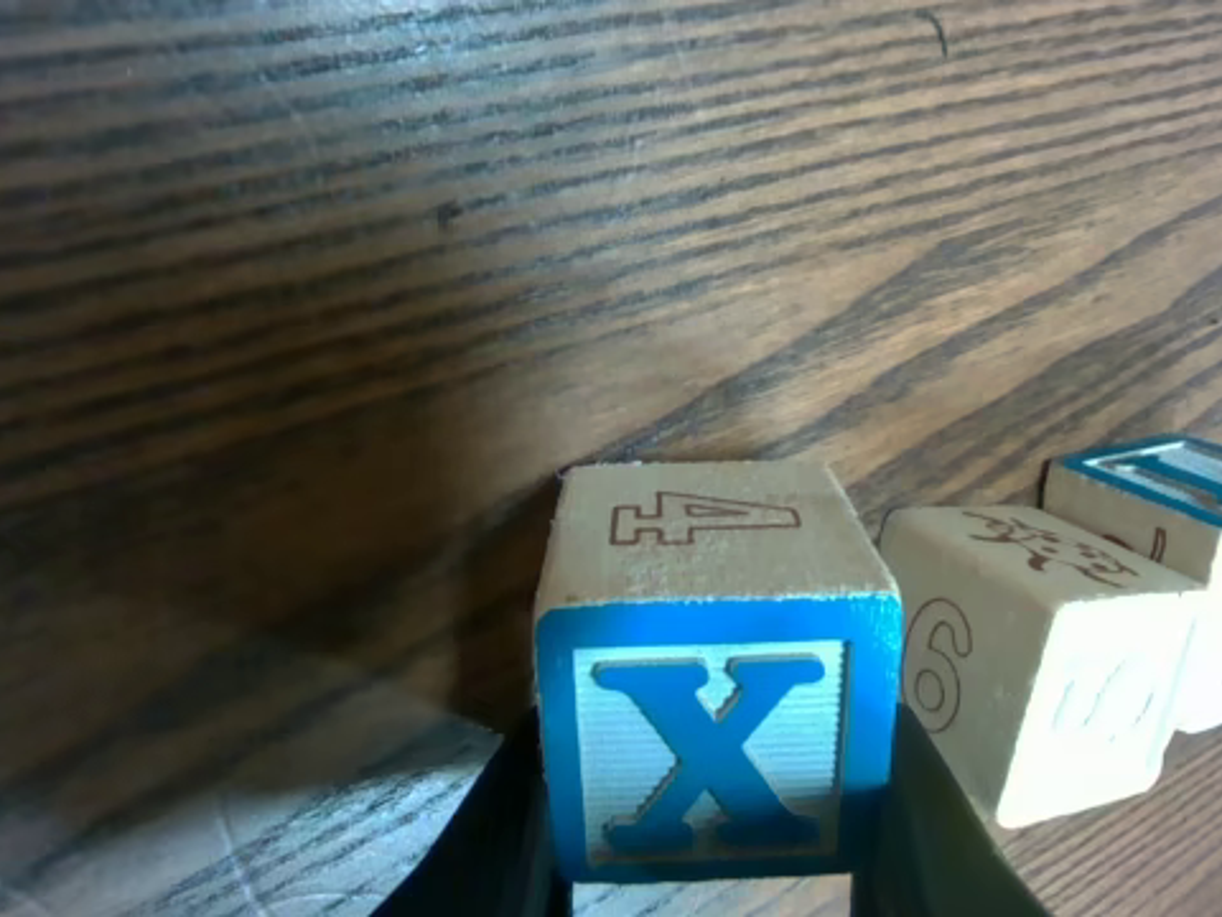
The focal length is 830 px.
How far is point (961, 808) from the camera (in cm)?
6.9
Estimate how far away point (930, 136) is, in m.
0.100
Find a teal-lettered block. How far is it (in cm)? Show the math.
Location: (716, 610)
Edges: (538, 674), (897, 667)
Size in the image = √((897 - 538)² + (674 - 667)²) = 359 px
Actual size ≈ 3.0 cm
Distance = focal length × actual size / size in the image = 830 × 3.0 / 359 = 6.9 cm
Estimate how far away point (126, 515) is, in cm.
7.6
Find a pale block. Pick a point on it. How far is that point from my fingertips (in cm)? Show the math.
Where the fingertips would meet: at (692, 753), depth ≈ 9.5 cm
Pale block: at (1050, 622), depth ≈ 9.1 cm
Forward = object depth - fingertip depth = 9.1 - 9.5 = -0.4 cm
Right of the fingertips ≈ 3.9 cm
Down from the fingertips ≈ -1.6 cm
Distance = √(forward² + right² + down²) = √((-0.4)² + 3.9² + (-1.6)²) = 4.2 cm
